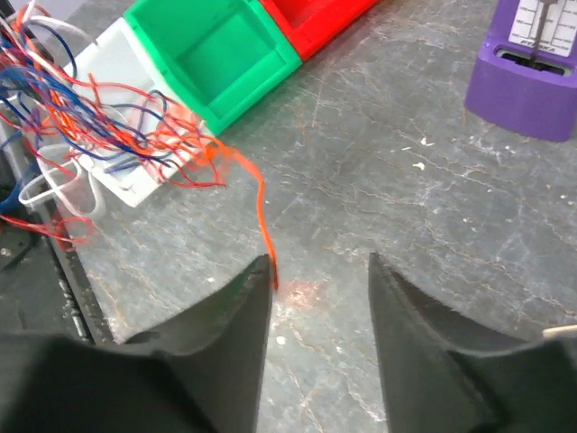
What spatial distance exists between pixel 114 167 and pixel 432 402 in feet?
1.445

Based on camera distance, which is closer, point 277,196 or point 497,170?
point 497,170

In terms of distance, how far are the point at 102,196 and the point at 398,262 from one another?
0.375 m

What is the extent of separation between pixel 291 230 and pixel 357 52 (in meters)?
0.207

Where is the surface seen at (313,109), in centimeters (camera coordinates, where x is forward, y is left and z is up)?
(41.6, -2.7, 11.4)

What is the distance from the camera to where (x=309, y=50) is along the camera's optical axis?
1.313 feet

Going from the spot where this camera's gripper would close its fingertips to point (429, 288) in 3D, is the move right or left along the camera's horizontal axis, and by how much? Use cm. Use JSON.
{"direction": "right", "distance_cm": 10.6}

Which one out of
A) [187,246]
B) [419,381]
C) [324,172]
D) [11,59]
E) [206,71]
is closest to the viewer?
[419,381]

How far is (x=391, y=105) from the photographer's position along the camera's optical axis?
0.381 metres

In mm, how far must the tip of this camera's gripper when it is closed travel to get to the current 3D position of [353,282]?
204

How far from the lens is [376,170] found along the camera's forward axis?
1.201ft

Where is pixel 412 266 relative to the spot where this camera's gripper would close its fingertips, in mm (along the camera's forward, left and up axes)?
(177, -94, -25)

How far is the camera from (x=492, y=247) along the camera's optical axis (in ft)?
0.999

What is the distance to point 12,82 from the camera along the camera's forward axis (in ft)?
0.769

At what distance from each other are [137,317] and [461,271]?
329 mm

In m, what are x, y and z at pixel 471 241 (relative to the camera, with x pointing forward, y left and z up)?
(0.313, -0.153, -0.021)

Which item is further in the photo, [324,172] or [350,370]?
[324,172]

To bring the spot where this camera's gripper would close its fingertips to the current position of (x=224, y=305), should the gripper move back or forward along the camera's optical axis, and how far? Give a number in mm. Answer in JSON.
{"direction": "back", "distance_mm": 52}

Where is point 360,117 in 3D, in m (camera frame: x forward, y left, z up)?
(0.390, -0.073, 0.100)

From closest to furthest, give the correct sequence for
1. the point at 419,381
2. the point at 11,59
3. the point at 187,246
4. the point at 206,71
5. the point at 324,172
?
1. the point at 419,381
2. the point at 11,59
3. the point at 324,172
4. the point at 187,246
5. the point at 206,71

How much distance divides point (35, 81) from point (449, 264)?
1.016 feet

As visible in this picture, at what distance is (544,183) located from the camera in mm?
302

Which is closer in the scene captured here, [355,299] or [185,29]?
[355,299]

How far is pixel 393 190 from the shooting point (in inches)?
13.90

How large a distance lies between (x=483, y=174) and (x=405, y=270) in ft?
0.354

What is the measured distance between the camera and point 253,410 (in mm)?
115

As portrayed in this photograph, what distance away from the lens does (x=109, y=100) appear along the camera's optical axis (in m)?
0.517
